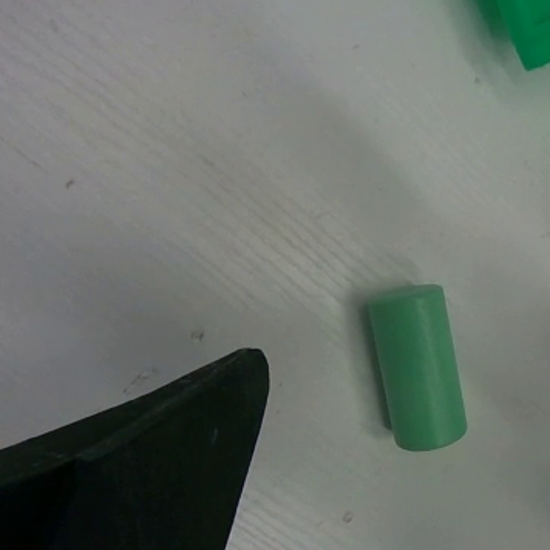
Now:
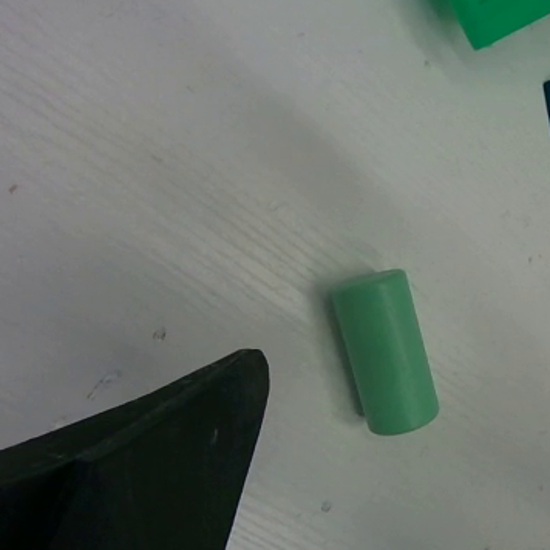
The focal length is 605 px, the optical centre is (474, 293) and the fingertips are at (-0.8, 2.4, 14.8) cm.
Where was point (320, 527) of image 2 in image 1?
[340, 538]
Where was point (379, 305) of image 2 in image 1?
[414, 319]
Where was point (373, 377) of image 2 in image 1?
[402, 392]
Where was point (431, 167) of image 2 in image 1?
[475, 184]
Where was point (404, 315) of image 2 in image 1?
[438, 331]
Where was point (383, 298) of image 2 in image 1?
[419, 313]
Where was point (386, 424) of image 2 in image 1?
[412, 439]
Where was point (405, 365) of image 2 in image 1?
[436, 382]
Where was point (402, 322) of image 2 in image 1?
[436, 338]
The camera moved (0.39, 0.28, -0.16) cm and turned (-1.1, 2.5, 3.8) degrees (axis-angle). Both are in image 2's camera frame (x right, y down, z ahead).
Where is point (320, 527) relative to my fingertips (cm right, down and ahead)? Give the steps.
Same point in image 1: (340, 538)
Lens distortion: small
Corrected for the turn = (340, 538) rotated by (1.1, -2.5, -3.8) degrees = (329, 536)
Disparity in x = 329 - 320 = 9 px, too small to triangulate
Depth by eye: about 23.4 cm
Right of the camera = (x - centre x) * depth / focal length = (320 - 474) * 23.4 / 605 = -6.0 cm
Down from the camera = (y - centre y) * depth / focal length = (527 - 293) * 23.4 / 605 = 9.1 cm
Offset = (right, down, depth) - fingertips = (-6.0, 9.1, 23.4) - (-0.8, 2.4, 14.8) = (-5.2, 6.7, 8.6) cm
Between the fingers? no
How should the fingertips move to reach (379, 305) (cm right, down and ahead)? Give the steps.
Same point in image 1: (414, 319)
Lens distortion: small
Corrected for the turn = (414, 319) rotated by (1.1, -2.5, -3.8) degrees = (389, 312)
Disparity in x = 389 - 379 = 10 px
Pixels from centre = 389 - 474 = -85 px
Depth = (focal length * move right - pixels from centre * move ahead) / disparity = (605 * 0.39 - (-85) * (-0.16)) / 10 = (235.95 - 13.6) / 10 = 222.35 / 10 = 22.2 cm
Right of the camera = (x - centre x) * depth / focal length = (379 - 474) * 22.2 / 605 = -3.5 cm
Down from the camera = (y - centre y) * depth / focal length = (305 - 293) * 22.2 / 605 = 0.4 cm
Offset = (right, down, depth) - fingertips = (-3.5, 0.4, 22.2) - (-0.8, 2.4, 14.8) = (-2.7, -2.0, 7.4) cm
Between the fingers? no
